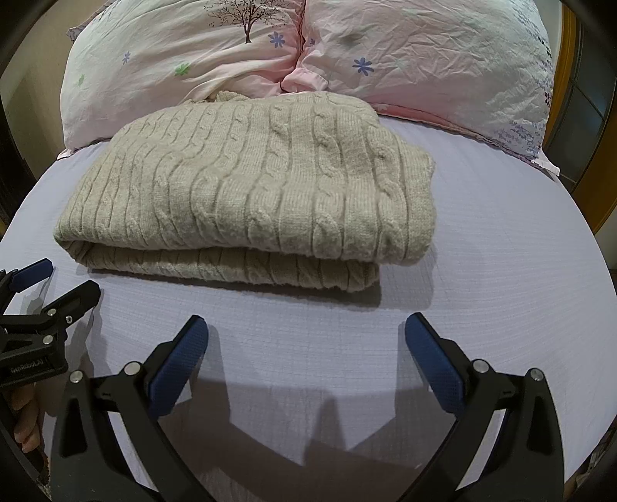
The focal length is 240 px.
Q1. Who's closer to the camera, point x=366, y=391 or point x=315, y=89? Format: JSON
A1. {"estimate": "point x=366, y=391"}

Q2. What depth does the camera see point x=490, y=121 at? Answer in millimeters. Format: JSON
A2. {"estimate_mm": 207}

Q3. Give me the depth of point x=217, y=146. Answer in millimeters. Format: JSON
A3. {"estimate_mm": 111}

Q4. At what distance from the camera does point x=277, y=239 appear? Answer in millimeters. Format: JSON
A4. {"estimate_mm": 96}

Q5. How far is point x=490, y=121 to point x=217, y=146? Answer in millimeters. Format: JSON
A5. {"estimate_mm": 332}

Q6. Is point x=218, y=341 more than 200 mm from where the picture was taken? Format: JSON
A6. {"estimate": false}

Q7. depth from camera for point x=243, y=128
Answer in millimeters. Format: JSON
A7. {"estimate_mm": 113}

